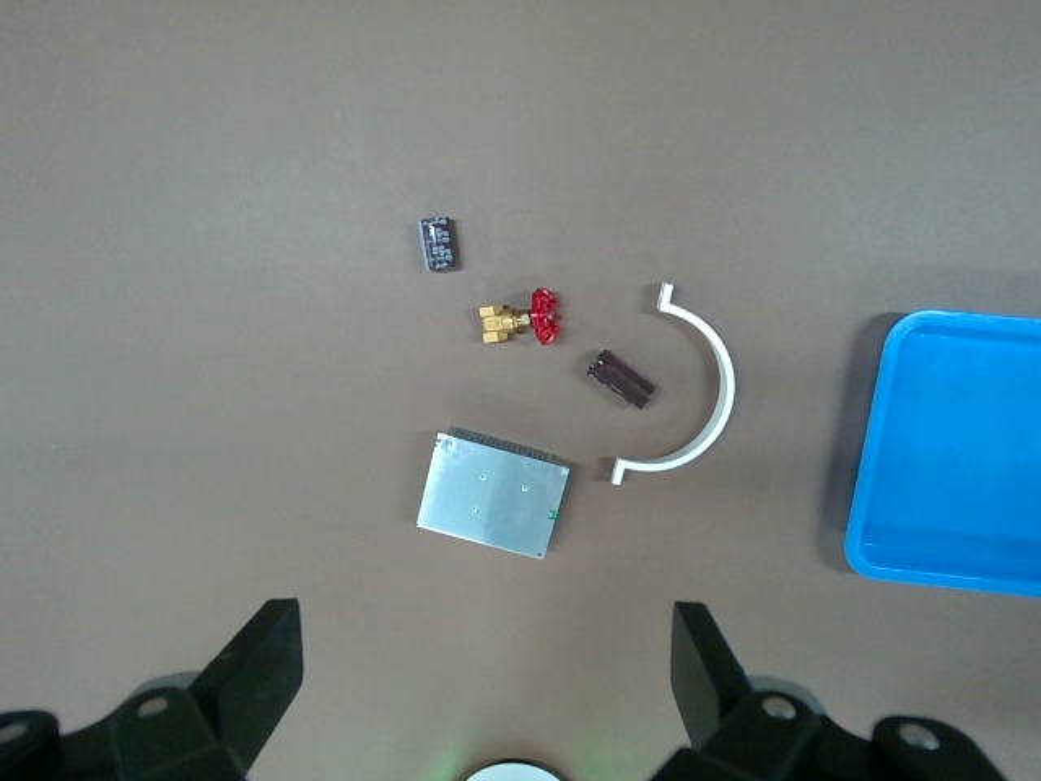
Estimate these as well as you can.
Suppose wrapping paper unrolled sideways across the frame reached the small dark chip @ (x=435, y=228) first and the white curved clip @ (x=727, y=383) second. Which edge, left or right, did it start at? left
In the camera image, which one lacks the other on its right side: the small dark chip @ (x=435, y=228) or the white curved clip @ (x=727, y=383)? the white curved clip
